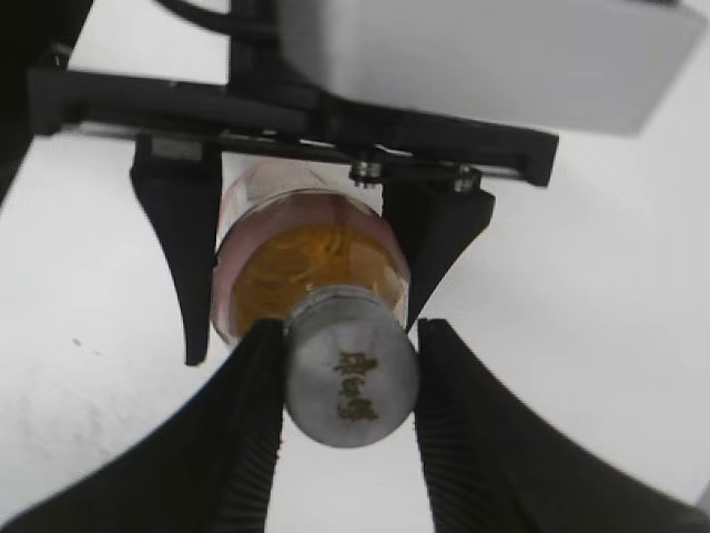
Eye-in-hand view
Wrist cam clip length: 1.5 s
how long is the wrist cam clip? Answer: The wrist cam clip is 1.5 s long.
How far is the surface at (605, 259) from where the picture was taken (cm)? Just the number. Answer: 36.7
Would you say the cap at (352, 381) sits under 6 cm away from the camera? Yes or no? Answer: no
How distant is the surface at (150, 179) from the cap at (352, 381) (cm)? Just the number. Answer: 7.7
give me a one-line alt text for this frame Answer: A bottle with a pale cap and orange contents sits among black gripper parts above a pale surface.
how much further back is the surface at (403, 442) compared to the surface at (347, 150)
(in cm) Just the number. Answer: 21.7
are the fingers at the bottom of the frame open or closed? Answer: Partly open, either side of the cap
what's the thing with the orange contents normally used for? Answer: It's a bottle, normally used for holding a drink.
